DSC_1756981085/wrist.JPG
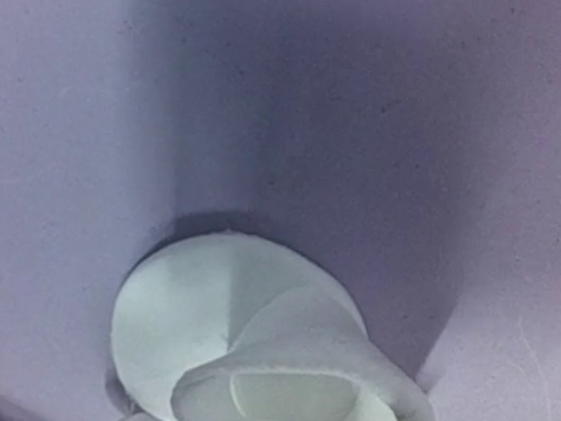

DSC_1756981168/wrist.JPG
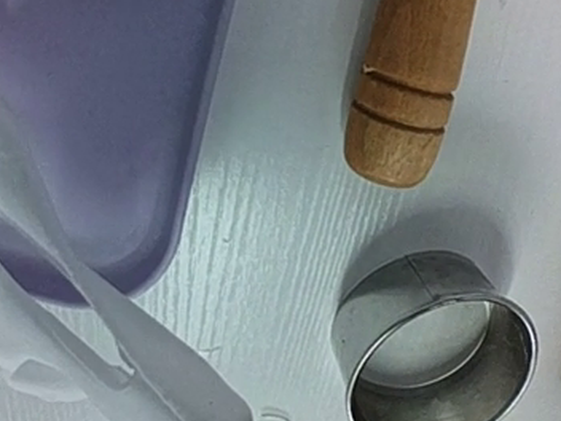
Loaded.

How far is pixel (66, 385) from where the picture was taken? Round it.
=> About 12 cm.
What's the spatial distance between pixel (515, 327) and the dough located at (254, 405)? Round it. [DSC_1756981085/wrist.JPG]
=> About 6 cm.
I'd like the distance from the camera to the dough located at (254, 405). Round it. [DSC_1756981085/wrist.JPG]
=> About 11 cm.
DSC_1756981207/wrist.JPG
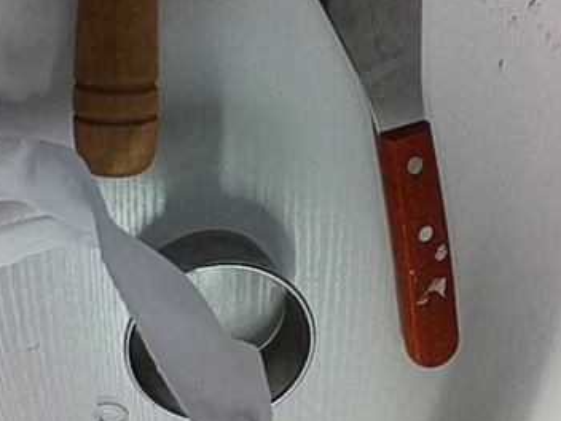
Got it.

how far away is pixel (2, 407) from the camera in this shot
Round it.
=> About 22 cm.
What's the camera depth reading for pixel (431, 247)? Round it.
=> About 23 cm.
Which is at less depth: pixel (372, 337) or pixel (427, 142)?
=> Pixel (427, 142).
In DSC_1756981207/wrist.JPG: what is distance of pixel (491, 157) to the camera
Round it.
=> About 24 cm.
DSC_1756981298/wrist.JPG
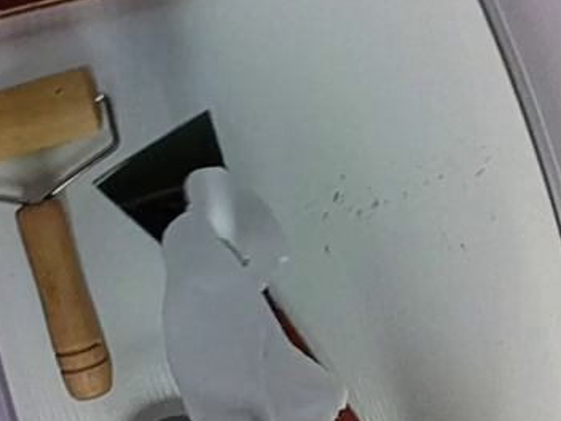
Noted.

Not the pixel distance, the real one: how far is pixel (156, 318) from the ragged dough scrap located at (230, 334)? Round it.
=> About 22 cm.
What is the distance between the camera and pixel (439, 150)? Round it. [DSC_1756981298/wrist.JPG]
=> About 36 cm.
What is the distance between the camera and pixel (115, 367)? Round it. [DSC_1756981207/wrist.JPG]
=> About 23 cm.
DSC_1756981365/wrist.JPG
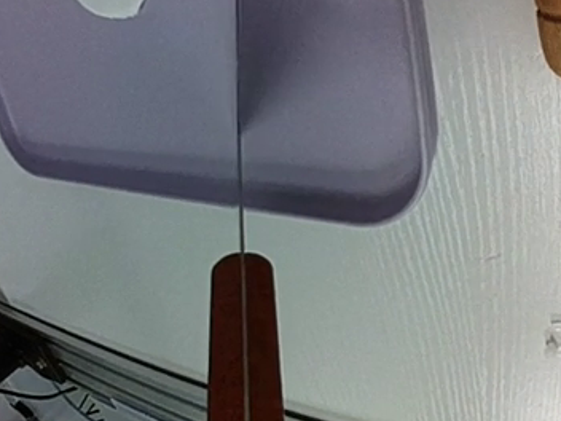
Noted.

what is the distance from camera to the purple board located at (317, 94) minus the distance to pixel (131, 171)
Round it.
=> About -9 cm.
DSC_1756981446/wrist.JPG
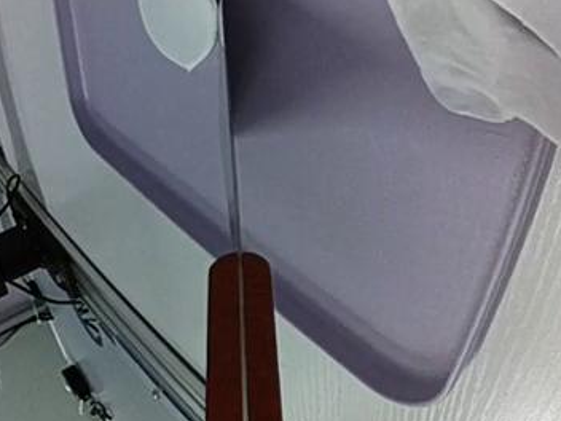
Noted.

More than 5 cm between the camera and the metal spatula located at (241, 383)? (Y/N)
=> Y.
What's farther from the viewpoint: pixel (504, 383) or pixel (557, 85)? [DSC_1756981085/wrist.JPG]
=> Pixel (504, 383).
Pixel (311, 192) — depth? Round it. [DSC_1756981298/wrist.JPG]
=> About 34 cm.
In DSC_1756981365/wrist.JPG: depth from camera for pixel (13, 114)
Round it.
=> About 35 cm.
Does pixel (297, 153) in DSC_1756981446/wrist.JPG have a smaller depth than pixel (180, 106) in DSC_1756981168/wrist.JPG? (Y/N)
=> N.
